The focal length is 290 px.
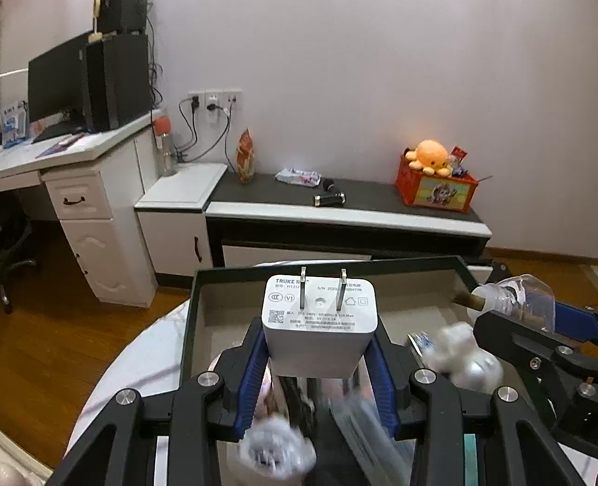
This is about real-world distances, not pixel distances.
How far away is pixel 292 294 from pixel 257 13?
123.6cm

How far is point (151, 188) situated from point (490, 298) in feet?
4.038

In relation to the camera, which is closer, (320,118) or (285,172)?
(320,118)

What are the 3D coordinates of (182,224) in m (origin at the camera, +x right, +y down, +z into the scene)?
(-0.447, -0.074, 1.028)

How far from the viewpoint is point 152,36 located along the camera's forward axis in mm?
883

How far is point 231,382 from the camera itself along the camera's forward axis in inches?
2.98

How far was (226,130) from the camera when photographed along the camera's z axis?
3.891 ft

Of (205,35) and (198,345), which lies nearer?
(198,345)

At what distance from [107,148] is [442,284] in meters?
0.991

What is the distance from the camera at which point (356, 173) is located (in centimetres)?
130.8

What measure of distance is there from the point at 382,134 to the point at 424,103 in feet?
0.819

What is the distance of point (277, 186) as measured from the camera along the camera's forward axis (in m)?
1.199

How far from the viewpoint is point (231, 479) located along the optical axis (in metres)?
0.150

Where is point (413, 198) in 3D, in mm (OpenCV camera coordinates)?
(485, -193, 1133)

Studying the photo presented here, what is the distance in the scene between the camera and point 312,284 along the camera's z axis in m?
0.101

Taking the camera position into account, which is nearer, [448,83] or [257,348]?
[257,348]

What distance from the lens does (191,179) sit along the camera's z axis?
115.3 cm

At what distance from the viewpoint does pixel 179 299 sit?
1.192 meters

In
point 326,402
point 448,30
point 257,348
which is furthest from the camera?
point 448,30

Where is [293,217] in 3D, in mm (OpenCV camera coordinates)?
(-18, -92, 1012)

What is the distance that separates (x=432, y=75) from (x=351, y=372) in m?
1.316

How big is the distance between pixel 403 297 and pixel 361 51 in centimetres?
109.8

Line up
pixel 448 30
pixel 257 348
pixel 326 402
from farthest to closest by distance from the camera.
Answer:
pixel 448 30, pixel 326 402, pixel 257 348
